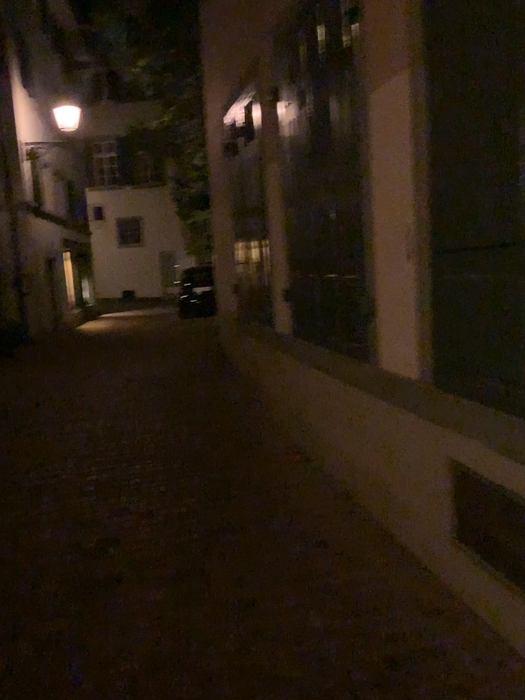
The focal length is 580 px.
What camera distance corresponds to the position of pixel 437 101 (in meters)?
2.30

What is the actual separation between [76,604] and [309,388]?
7.18ft

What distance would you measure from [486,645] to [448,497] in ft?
1.91

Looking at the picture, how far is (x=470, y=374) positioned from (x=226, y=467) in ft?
7.47

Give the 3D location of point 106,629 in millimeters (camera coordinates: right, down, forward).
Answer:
(-642, 1189, 2412)

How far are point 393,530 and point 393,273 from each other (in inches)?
50.6

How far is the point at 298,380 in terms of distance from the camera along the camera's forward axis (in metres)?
4.39

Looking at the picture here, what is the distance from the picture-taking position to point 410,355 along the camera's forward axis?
2807 millimetres

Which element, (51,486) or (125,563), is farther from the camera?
(51,486)

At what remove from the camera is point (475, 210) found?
210 centimetres

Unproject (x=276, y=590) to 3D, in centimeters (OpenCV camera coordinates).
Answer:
(7, 110, 257)

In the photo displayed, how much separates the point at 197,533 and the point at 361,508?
0.93 m

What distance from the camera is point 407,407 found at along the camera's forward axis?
280 cm

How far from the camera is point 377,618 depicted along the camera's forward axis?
2.31 metres

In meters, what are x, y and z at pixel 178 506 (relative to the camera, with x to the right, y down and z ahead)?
(-0.51, 1.01, 3.57)

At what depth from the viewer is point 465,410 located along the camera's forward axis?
2.33 metres

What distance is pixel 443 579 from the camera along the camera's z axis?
8.25ft

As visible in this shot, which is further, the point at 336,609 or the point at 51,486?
the point at 51,486

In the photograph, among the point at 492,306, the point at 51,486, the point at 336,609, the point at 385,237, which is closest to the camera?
the point at 492,306

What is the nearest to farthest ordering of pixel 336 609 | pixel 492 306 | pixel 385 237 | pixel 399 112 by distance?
1. pixel 492 306
2. pixel 336 609
3. pixel 399 112
4. pixel 385 237

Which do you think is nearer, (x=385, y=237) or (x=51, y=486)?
(x=385, y=237)

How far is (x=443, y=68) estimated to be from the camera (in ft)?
7.38

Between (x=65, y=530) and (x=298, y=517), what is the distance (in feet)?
4.37
